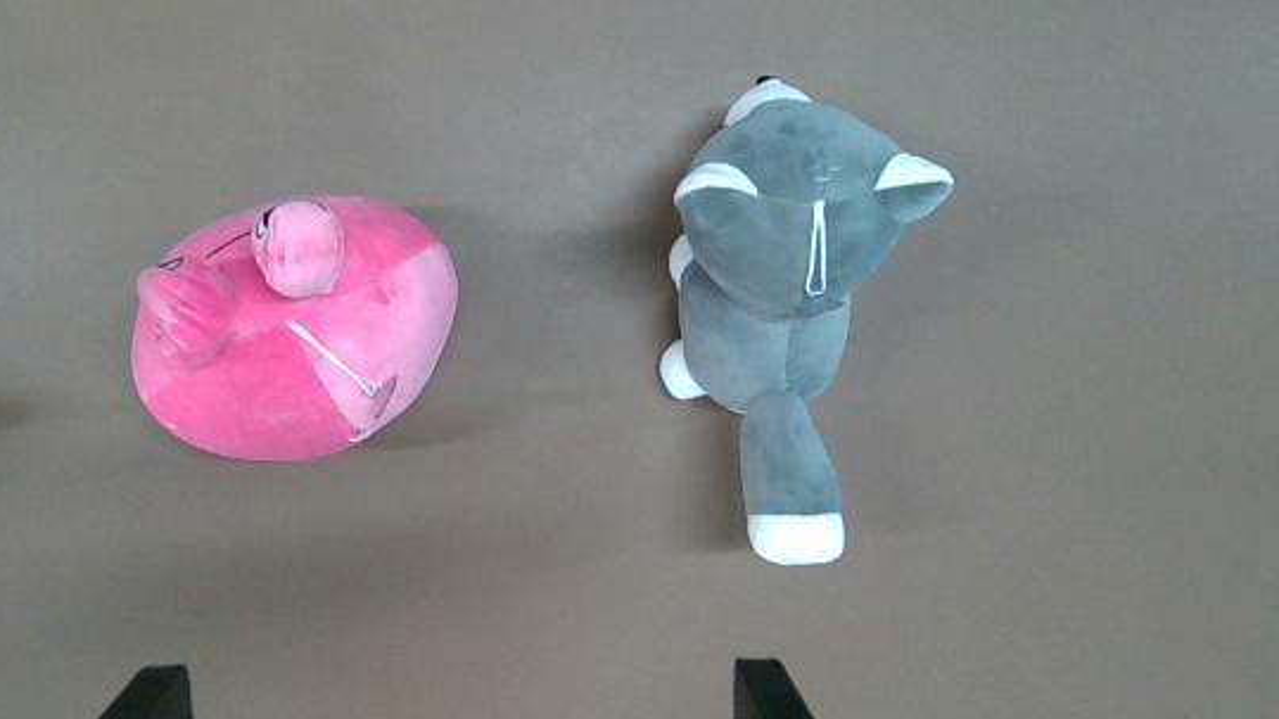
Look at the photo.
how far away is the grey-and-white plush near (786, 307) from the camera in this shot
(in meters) 0.49
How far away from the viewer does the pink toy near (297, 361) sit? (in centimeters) 47
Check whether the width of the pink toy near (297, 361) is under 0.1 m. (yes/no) no
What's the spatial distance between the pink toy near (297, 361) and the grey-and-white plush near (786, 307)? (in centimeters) 26
